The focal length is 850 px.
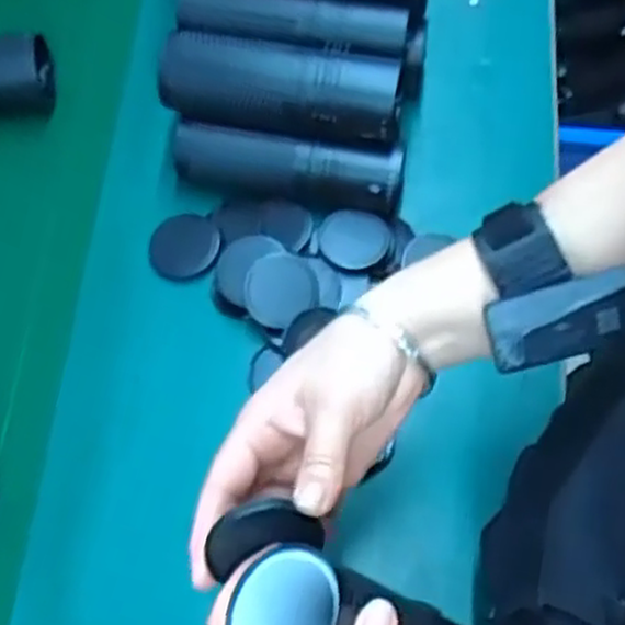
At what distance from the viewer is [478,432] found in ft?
1.989

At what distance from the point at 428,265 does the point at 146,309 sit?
342mm

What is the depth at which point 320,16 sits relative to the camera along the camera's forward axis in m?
0.601

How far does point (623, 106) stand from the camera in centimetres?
126.5

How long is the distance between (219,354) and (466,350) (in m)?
0.331

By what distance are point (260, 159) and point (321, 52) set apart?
88mm

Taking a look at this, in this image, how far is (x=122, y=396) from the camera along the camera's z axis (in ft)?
2.312

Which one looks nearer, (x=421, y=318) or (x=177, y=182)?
(x=421, y=318)

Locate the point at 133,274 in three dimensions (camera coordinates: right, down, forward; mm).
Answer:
(-140, -30, 693)

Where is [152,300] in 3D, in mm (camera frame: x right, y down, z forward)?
(-126, -9, 700)

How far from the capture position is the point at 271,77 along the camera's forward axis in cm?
58.8

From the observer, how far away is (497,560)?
0.450m

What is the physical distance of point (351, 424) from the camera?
1.264 ft

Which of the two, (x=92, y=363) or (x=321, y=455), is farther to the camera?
(x=92, y=363)

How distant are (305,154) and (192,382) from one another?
0.712 ft

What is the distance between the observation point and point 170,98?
0.615 metres

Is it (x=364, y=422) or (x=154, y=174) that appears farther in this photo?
(x=154, y=174)

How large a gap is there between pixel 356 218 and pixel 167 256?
0.461 feet

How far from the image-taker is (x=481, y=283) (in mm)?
405

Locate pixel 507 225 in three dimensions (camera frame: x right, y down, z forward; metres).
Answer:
(0.092, -0.041, 0.397)

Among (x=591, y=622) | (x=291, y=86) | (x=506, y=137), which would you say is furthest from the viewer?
(x=506, y=137)

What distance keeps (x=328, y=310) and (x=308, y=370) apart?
0.206 metres

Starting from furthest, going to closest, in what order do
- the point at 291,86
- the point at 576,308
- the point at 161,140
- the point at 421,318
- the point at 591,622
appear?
the point at 161,140 > the point at 291,86 > the point at 421,318 > the point at 576,308 > the point at 591,622
